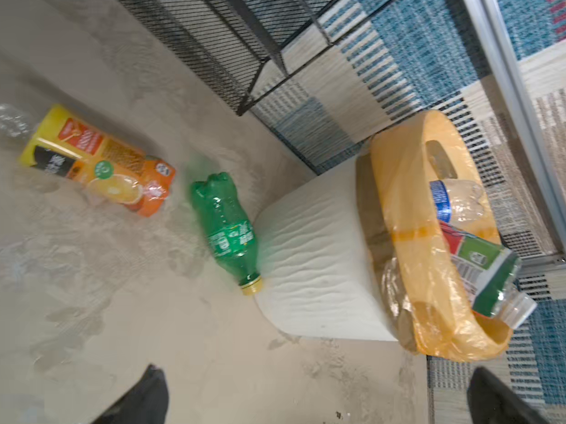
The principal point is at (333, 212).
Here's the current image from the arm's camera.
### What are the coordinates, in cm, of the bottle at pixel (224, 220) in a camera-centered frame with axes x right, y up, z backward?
(-12.0, -1.7, -39.5)

